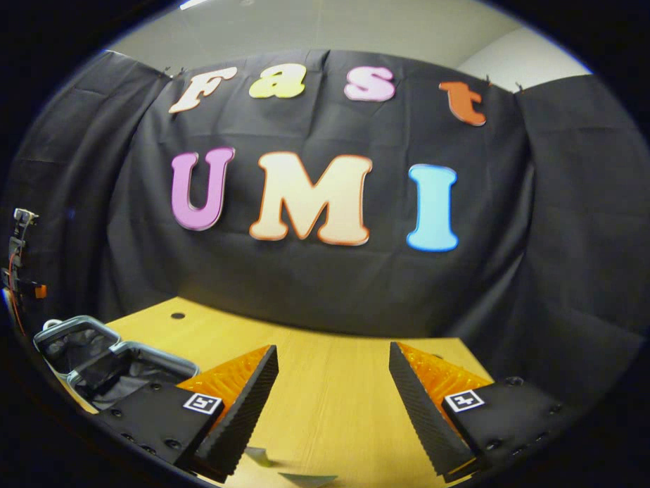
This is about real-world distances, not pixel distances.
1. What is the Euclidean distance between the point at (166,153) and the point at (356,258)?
0.922 m
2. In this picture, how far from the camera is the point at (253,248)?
0.686 m
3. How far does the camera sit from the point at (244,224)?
0.688 m
